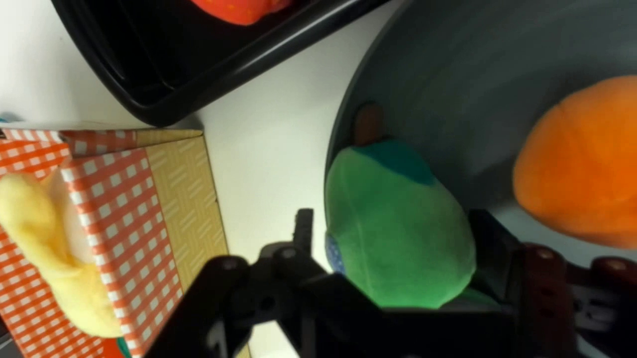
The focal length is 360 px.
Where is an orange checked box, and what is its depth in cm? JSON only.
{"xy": [124, 238], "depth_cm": 17.9}
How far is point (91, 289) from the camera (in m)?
0.190
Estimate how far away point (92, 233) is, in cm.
16.3
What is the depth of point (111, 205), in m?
0.170
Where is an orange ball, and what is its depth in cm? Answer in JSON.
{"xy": [587, 163], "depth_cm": 10.7}
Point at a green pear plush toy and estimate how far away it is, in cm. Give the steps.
Position in the image: (398, 224)
Opposite edges: (334, 159), (449, 301)
Size in the image = sqrt((449 - 334)**2 + (301 - 159)**2) = 183 px
Physical size ~ 7.1 cm
Depth = focal length * physical size / size in the image = 360 * 7.1 / 183 = 14.0 cm
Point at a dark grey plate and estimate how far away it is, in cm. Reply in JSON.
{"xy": [447, 64], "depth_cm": 13.8}
